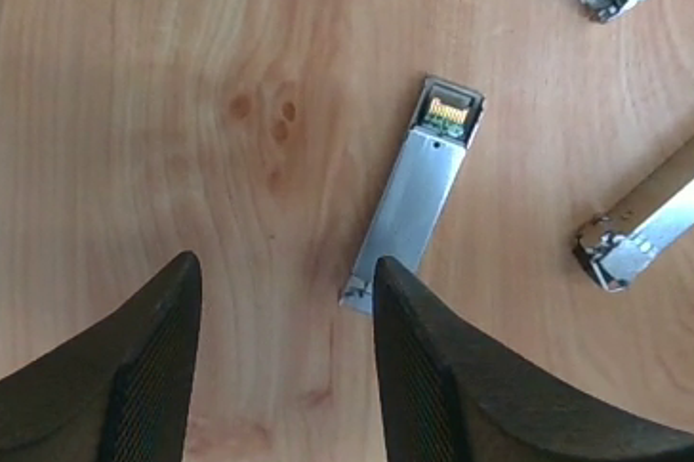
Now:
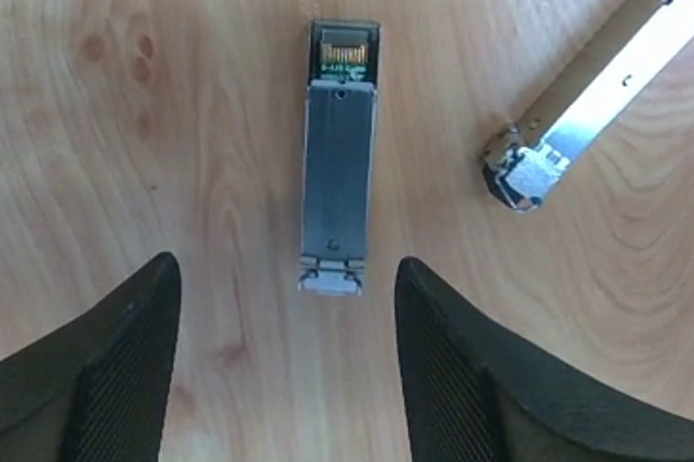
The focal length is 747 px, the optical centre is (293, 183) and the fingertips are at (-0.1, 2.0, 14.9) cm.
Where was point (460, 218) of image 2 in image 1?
[545, 292]
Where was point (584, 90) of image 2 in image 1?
[677, 192]
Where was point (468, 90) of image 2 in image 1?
[568, 180]
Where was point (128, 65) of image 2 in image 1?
[270, 126]
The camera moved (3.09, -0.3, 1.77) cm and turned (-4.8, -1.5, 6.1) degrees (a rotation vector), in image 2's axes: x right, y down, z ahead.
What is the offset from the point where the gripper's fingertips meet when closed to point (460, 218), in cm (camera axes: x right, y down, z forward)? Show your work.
In image 1: (545, 292)
Lens distortion: small
With the camera's turn undone = (545, 292) rotated by (4.8, 1.5, -6.1) degrees = (572, 201)
Disparity in x = 572 - 460 = 112 px
Pixels from centre = 572 - 293 = 279 px
Depth = (focal length * move right - pixels from centre * move ahead) / disparity = (747 * 3.09 - 279 * 1.77) / 112 = (2308.23 - 493.83) / 112 = 1814.4 / 112 = 16.2 cm
Right of the camera = (x - centre x) * depth / focal length = (460 - 293) * 16.2 / 747 = 3.6 cm
Down from the camera = (y - centre y) * depth / focal length = (218 - 183) * 16.2 / 747 = 0.8 cm
From the fingertips = (right, down, depth) - fingertips = (3.6, 0.8, 16.2) - (-0.1, 2.0, 14.9) = (3.7, -1.2, 1.3) cm
If I closed now, would that point be between the fingertips? no
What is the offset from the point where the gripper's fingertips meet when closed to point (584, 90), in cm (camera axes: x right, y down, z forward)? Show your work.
In image 1: (677, 192)
Lens distortion: small
With the camera's turn undone = (677, 192) rotated by (4.8, 1.5, -6.1) degrees = (699, 86)
Disparity in x = 699 - 584 = 115 px
Pixels from centre = 699 - 293 = 406 px
Depth = (focal length * move right - pixels from centre * move ahead) / disparity = (747 * 3.09 - 406 * 1.77) / 115 = (2308.23 - 718.62) / 115 = 1589.61 / 115 = 13.8 cm
Right of the camera = (x - centre x) * depth / focal length = (584 - 293) * 13.8 / 747 = 5.4 cm
Down from the camera = (y - centre y) * depth / focal length = (90 - 183) * 13.8 / 747 = -1.7 cm
From the fingertips = (right, down, depth) - fingertips = (5.4, -1.7, 13.8) - (-0.1, 2.0, 14.9) = (5.5, -3.7, -1.1) cm
If I closed now, would that point be between the fingertips? no
